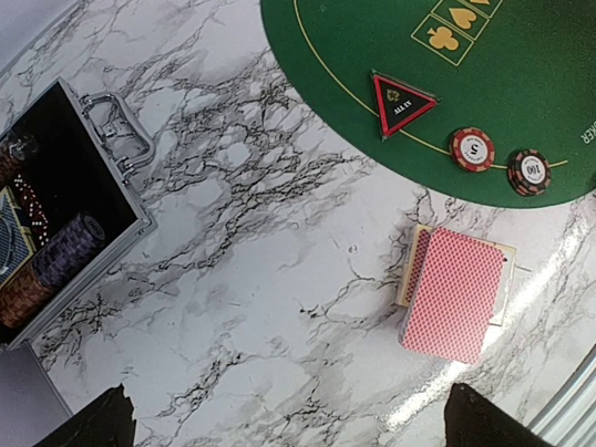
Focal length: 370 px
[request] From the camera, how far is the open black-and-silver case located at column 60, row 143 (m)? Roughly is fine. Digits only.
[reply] 0.32
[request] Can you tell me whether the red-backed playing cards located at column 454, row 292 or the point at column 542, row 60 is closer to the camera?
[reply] red-backed playing cards located at column 454, row 292
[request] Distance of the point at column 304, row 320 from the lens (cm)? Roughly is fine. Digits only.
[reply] 30
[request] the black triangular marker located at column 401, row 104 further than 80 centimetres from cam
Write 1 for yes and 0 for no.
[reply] 0
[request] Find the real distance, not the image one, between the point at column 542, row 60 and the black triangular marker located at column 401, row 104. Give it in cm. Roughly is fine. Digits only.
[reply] 19
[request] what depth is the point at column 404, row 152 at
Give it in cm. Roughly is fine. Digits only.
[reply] 31
